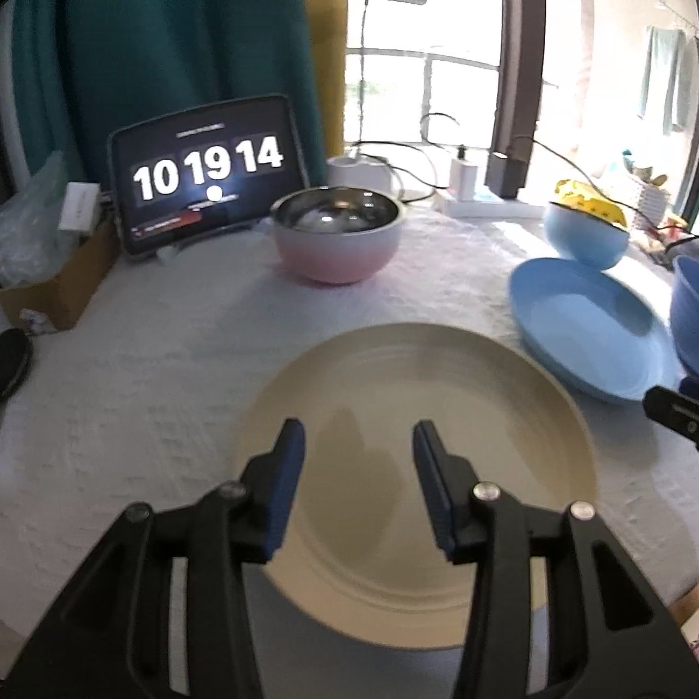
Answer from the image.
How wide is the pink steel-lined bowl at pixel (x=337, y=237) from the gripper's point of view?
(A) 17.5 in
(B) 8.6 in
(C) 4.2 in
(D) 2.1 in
C
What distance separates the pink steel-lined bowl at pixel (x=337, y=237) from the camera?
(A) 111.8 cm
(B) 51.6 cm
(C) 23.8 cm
C
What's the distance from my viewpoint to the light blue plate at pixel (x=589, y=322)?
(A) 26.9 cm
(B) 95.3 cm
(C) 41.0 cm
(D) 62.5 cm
A
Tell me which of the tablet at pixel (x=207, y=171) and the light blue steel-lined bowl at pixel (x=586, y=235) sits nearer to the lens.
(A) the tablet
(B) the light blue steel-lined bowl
B
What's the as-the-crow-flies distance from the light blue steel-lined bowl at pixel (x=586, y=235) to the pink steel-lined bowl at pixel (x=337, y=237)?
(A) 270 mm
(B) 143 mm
A
